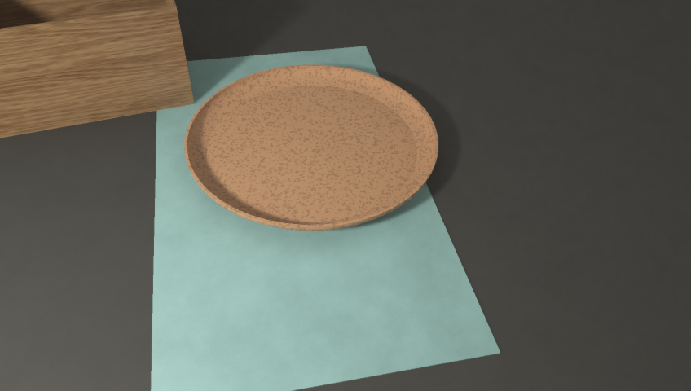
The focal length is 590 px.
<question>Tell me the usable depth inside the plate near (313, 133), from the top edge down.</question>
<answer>1.5 centimeters</answer>
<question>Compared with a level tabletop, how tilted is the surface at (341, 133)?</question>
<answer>0°</answer>
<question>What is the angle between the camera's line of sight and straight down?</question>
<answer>45°</answer>
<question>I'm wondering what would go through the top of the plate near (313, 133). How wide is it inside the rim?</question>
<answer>25.0 centimeters</answer>
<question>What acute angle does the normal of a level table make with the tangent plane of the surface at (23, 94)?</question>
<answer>0°</answer>
